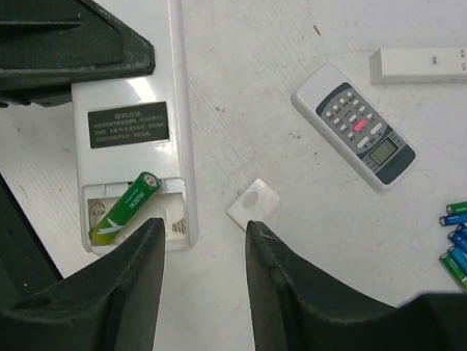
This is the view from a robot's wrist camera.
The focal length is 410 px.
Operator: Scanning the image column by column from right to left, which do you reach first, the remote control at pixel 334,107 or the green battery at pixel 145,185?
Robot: the remote control
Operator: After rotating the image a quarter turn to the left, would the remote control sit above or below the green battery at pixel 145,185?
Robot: above
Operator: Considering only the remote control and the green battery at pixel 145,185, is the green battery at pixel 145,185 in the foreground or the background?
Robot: the foreground
